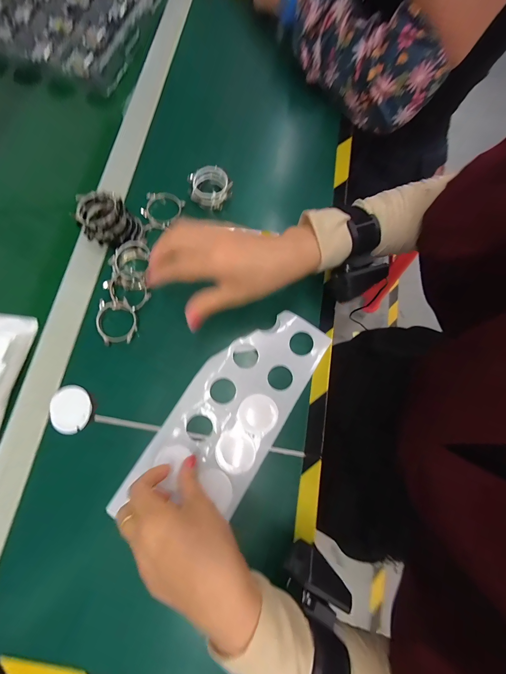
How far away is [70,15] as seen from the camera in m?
0.431

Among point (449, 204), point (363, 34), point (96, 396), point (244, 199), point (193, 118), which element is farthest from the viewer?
point (244, 199)

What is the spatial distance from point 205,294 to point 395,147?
1.839 feet

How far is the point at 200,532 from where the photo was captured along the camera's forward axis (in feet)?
0.652

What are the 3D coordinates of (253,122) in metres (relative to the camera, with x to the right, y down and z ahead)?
(0.000, -0.445, 0.556)

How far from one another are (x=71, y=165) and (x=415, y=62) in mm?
590

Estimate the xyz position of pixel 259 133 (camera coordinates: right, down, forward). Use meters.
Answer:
(0.014, -0.433, 0.571)

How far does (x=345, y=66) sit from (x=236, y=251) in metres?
0.359

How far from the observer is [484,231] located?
22.9cm

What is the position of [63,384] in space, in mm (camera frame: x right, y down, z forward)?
(-208, 52, 295)

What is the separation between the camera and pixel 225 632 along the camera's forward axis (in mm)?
170

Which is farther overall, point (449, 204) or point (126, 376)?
point (126, 376)

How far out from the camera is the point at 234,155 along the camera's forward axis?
2.120 ft

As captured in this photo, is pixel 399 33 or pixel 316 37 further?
pixel 316 37

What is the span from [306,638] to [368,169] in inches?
28.88

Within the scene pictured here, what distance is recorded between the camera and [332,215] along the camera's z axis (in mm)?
260

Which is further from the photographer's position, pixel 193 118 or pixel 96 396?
pixel 193 118

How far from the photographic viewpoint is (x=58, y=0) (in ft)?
1.424

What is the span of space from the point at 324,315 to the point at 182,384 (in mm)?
198

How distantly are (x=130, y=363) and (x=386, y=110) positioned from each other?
1.595 feet

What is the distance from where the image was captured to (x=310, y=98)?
1.420ft

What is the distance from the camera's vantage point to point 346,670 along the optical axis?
0.635 ft

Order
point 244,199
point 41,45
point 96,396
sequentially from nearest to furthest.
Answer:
point 96,396 < point 41,45 < point 244,199
